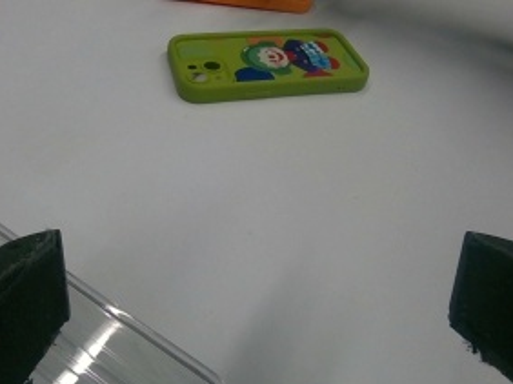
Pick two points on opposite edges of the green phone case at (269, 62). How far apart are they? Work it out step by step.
Physical size ≈ 15.0 cm
Opposite edges: (171, 70), (359, 56)
Apparent size = √((359 - 171)² + (70 - 56)²) = 189 px
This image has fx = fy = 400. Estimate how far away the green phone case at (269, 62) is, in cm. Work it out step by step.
Depth = focal length · physical size / apparent size = 400 · 15.0 / 189 = 31.7 cm
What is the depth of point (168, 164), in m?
0.24
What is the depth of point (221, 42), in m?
0.31
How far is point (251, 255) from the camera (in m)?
0.20
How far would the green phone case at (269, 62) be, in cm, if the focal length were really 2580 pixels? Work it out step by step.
Depth = focal length · physical size / apparent size = 2580 · 15.0 / 189 = 204.8 cm
